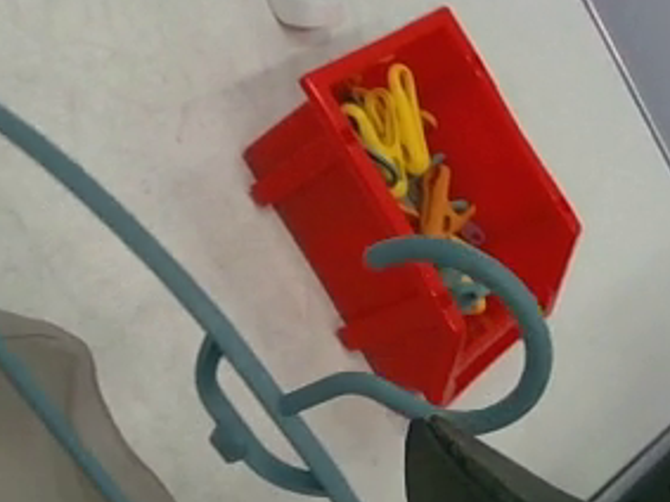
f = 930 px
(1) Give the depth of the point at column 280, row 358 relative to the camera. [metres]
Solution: It's roughly 0.474 m from the lens.
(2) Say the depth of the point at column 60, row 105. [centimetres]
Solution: It's 44.4 cm away.
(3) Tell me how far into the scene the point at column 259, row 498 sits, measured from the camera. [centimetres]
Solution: The depth is 44.0 cm.
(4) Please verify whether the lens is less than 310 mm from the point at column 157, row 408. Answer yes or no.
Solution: no
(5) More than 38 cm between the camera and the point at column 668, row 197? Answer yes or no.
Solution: yes
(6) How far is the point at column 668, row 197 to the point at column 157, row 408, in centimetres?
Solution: Approximately 45.7 cm.
